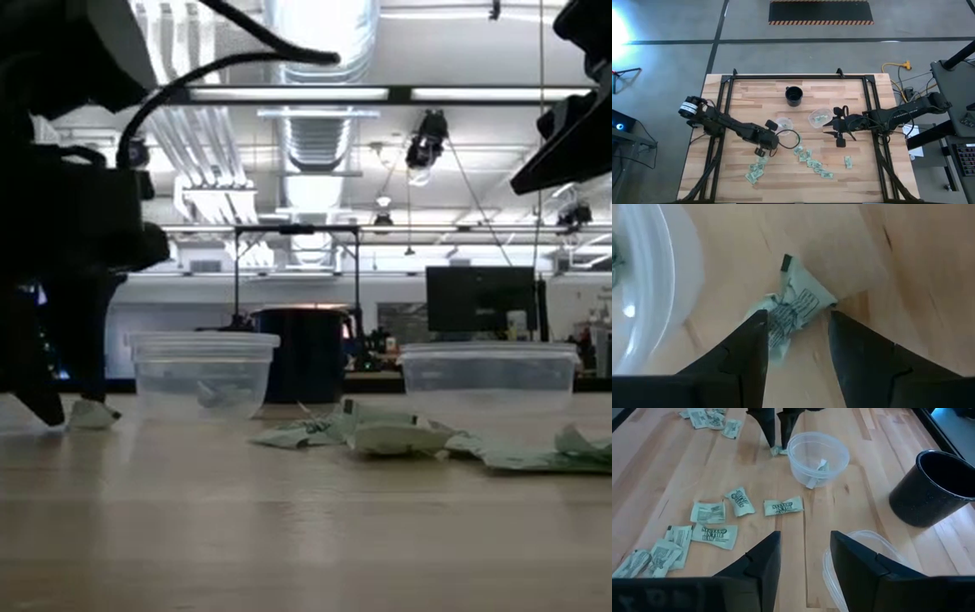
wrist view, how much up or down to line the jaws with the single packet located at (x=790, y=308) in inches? 0.2 inches up
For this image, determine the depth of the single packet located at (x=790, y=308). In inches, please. 4.3 inches
